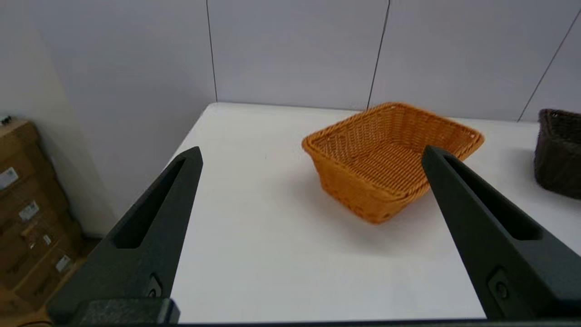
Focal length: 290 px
Q1. From where the camera is, is the dark brown basket @ (559, 152) the more distant one compared to the spot at (277, 242)? (yes/no)
A1. Yes.

Q2. Where along the depth axis is the spot at (55, 247), counting from the camera, in centimeters?
A2. 107.3

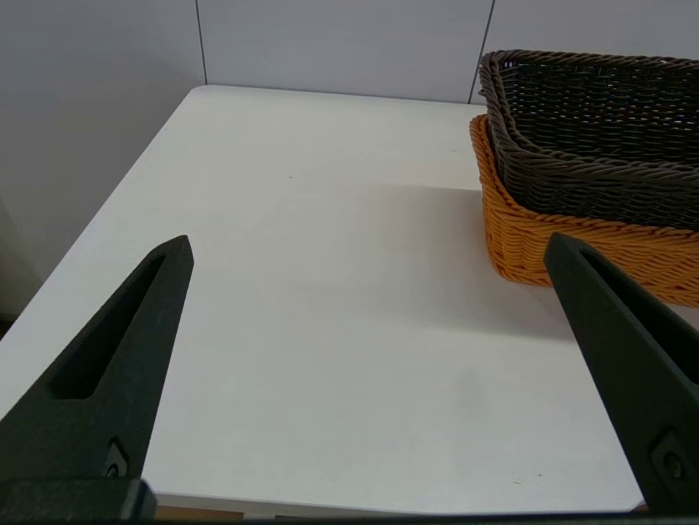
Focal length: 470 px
Q3. From where the camera is, is the spot at (313, 467) the more distant one compared to the spot at (352, 205)? (yes/no)
A3. No.

Q4. Where along the depth axis is the dark basket @ (639, 138), counting from the camera, in centimeters?
A4. 46.5

